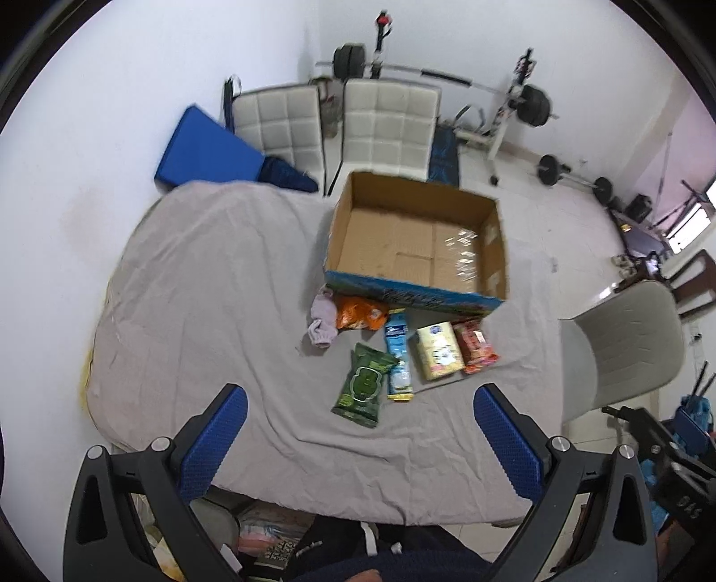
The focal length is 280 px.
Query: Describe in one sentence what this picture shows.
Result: Two blue-padded gripper arms reach over a cloth-covered table holding an open box and several small packets, with chairs and weightlifting gear in the room behind.
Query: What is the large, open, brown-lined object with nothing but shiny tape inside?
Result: A cardboard box
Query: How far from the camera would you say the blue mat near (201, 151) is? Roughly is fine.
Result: The camera is separated from the blue mat near (201, 151) by 69 cm.
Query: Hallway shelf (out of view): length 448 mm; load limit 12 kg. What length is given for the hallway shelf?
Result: 448 mm
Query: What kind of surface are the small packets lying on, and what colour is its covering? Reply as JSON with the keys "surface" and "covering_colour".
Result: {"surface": "table", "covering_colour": "grey"}
